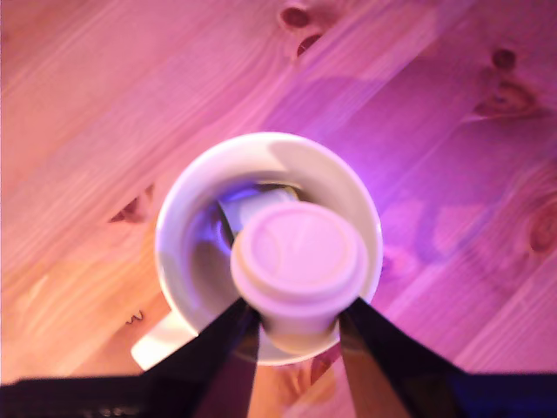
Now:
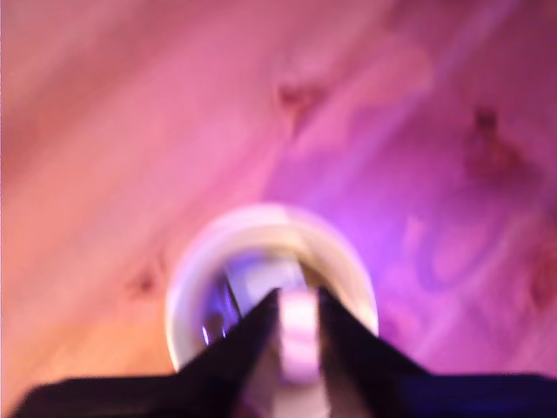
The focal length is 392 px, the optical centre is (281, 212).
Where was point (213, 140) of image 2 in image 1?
[212, 64]
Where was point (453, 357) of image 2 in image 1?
[449, 300]
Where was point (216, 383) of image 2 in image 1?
on the gripper
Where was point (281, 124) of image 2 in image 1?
[287, 50]
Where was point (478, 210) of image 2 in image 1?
[487, 155]
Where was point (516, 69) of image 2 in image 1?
[538, 9]
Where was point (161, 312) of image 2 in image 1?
[153, 242]
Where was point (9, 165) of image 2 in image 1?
out of view
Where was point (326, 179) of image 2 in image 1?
[332, 114]
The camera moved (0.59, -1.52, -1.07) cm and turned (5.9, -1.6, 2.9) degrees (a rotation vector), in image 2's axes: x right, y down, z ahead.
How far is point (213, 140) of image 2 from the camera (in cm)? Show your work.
Match in image 1: (212, 64)
Lens distortion: small
With the camera's turn undone = (212, 64) rotated by (-5.9, 1.6, -2.9) degrees = (219, 112)
Disparity in y = 112 - 140 = -28 px
Pixels from centre = 112 - 212 = -100 px
Depth = (focal length · move down - pixels from centre · move ahead) / disparity = (392 · (-1.52) - (-100) · (-1.07)) / (-28) = (-595.84 - 107) / (-28) = -702.84 / (-28) = 25.1 cm
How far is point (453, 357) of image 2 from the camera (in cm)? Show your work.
Match in image 1: (449, 300)
Lens distortion: small
With the camera's turn undone = (449, 300) rotated by (-5.9, 1.6, -2.9) degrees = (473, 336)
Disparity in y = 336 - 357 = -21 px
Pixels from centre = 336 - 212 = 124 px
Depth = (focal length · move down - pixels from centre · move ahead) / disparity = (392 · (-1.52) - 124 · (-1.07)) / (-21) = (-595.84 - (-132.68)) / (-21) = -463.16 / (-21) = 22.1 cm
